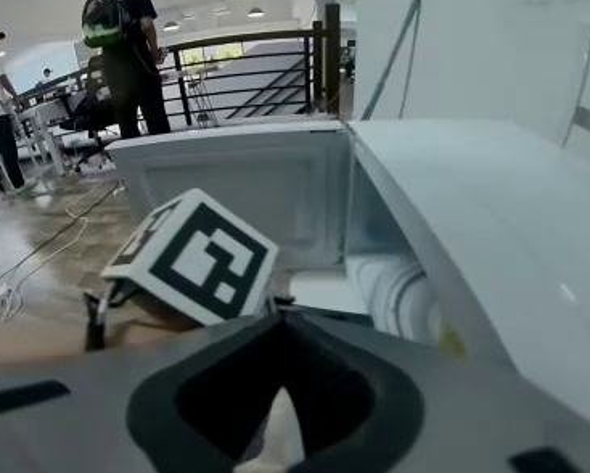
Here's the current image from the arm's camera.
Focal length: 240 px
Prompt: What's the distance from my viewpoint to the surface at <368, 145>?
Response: 211 millimetres

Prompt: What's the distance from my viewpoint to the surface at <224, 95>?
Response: 2195 millimetres

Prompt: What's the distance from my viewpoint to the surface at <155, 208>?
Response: 355 millimetres

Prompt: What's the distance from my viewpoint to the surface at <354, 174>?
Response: 291 millimetres

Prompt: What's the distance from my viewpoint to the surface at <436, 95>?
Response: 542 millimetres

